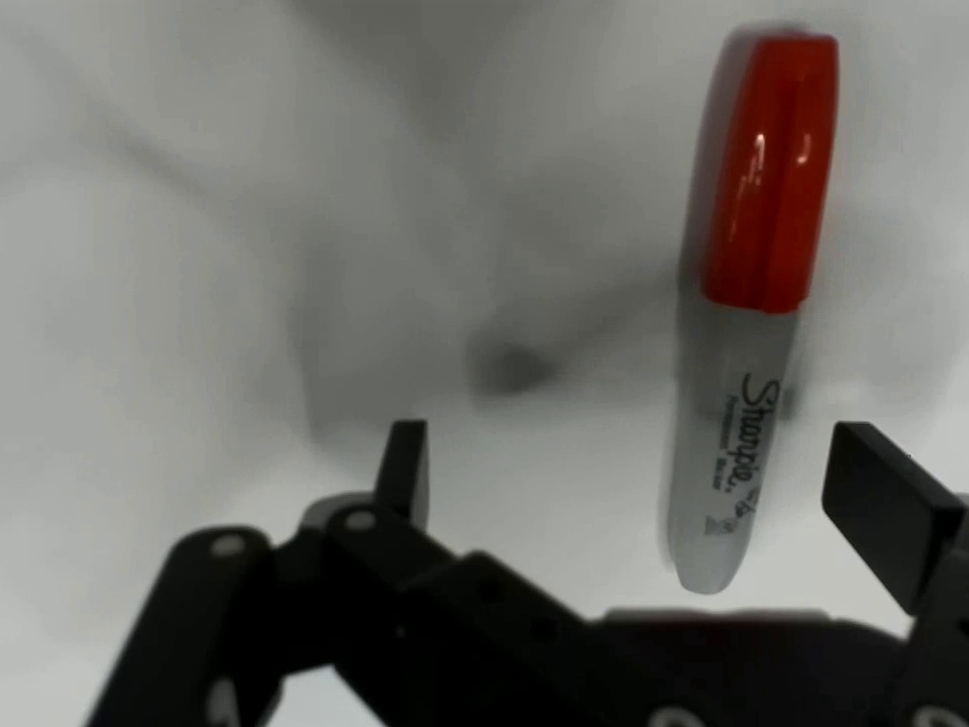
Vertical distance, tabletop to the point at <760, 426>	1.8 centimetres
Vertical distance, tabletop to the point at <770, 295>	2.0 centimetres
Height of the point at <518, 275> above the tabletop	0.0 centimetres
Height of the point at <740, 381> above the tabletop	1.7 centimetres
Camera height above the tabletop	15.0 centimetres
